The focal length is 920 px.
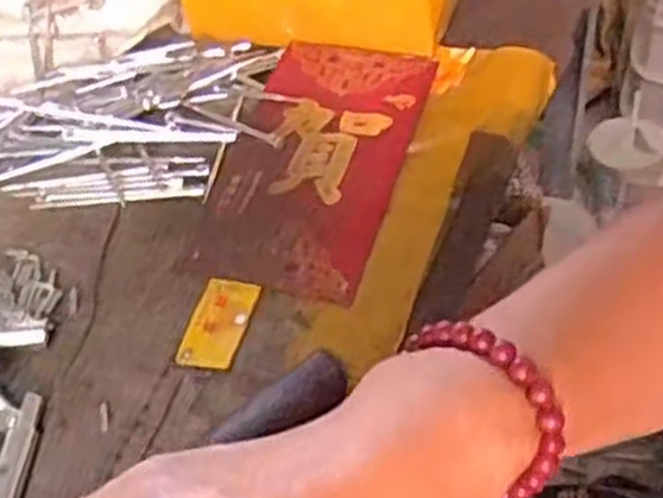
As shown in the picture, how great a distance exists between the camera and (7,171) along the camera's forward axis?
0.47 meters

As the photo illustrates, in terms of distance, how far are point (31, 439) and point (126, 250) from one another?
104 millimetres

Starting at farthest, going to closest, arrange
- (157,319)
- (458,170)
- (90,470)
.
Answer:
1. (458,170)
2. (157,319)
3. (90,470)

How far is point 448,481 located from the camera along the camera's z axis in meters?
0.26

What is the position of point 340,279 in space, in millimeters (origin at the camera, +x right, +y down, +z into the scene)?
(4, 13, 410)

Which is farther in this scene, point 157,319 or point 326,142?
point 326,142

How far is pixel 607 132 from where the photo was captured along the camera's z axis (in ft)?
3.42

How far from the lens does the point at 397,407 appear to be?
0.28 m

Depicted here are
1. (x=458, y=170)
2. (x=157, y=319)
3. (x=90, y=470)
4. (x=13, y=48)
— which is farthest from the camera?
(x=13, y=48)

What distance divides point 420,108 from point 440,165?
0.04m

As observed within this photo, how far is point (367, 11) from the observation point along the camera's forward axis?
0.49 m

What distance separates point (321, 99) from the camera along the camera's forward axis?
48.2 cm

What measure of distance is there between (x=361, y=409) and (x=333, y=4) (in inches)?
10.84

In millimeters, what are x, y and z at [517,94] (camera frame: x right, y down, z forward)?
(100, -83, 490)

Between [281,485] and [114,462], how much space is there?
12.9 centimetres

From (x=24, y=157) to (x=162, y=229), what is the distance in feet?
0.31

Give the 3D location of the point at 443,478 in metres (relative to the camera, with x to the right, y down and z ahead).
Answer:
(0.030, 0.062, 0.258)

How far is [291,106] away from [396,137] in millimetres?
59

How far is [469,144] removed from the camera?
1.507 feet

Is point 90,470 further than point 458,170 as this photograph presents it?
No

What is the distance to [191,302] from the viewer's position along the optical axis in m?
0.41

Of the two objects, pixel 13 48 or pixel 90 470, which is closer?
pixel 90 470

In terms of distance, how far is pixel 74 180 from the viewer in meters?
0.47
